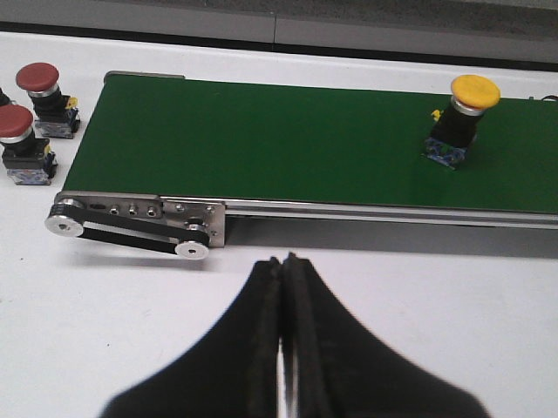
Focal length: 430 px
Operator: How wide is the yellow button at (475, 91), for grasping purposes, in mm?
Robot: 36
